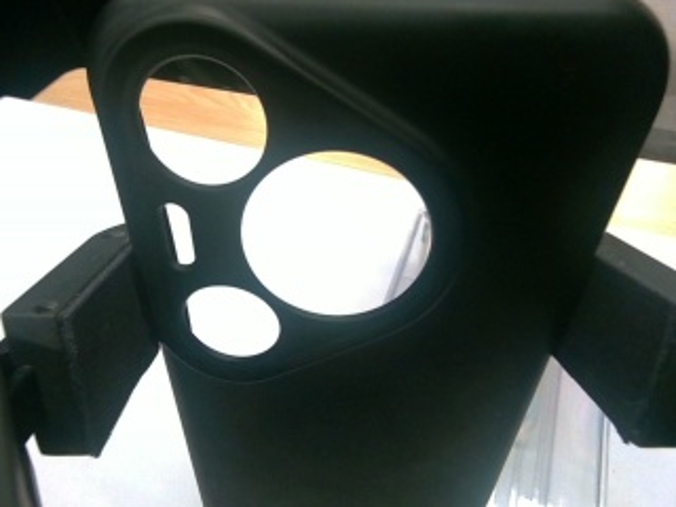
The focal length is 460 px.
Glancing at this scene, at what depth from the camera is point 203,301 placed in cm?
32.6

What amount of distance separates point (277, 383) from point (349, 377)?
1.4cm

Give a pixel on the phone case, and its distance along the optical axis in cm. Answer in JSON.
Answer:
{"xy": [372, 263], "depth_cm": 33.1}

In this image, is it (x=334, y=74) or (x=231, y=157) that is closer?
(x=334, y=74)

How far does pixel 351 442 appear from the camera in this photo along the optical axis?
0.094 metres

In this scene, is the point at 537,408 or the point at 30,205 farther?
the point at 30,205

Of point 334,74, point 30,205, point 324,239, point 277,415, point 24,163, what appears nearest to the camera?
point 334,74

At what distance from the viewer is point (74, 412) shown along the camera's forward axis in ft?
0.221

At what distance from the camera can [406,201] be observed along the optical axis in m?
0.364

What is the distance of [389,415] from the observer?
91mm

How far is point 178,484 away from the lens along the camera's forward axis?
25.1cm

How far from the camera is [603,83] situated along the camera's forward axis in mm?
63

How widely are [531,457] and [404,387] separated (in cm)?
19.4

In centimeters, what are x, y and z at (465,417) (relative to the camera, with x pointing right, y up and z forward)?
(2.5, -3.2, 9.2)

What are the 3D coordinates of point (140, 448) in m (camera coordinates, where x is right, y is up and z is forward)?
(-0.117, -0.116, 0.265)

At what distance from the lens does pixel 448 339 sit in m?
0.082

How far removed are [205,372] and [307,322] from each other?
2.3cm

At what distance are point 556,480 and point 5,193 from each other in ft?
1.658
